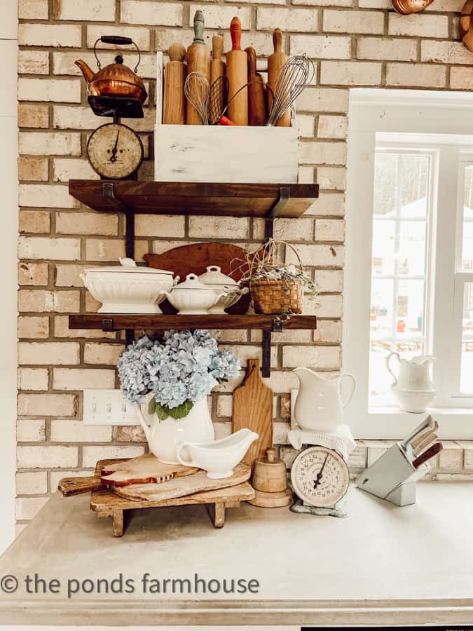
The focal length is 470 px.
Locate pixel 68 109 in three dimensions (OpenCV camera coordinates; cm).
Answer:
(-54, -67, 151)

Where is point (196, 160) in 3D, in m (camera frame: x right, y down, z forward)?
(-0.11, -0.43, 1.29)

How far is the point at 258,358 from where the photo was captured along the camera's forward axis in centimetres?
156

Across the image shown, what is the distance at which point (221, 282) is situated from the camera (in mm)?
1329

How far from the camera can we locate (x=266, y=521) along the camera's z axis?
4.14 feet

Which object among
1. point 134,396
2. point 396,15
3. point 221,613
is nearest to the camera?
point 221,613

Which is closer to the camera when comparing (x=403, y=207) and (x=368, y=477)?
(x=368, y=477)

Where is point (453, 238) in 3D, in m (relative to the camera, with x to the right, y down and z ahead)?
(0.80, -0.29, 1.73)

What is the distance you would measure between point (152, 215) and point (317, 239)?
0.55 metres

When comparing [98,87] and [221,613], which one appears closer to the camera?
[221,613]

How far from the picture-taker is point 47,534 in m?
1.19

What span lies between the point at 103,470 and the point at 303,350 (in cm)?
73

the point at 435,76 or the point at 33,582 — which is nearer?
the point at 33,582

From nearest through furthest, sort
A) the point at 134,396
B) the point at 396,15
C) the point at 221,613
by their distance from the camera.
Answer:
the point at 221,613
the point at 134,396
the point at 396,15

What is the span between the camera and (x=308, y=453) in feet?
4.43

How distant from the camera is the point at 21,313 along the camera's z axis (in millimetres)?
1519

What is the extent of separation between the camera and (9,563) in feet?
3.44

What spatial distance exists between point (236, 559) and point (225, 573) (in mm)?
56

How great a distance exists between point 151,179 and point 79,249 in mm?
332

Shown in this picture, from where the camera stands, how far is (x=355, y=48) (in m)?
1.55

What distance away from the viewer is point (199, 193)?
4.08ft

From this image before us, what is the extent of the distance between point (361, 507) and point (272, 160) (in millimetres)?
1025

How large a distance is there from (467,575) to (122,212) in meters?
1.34
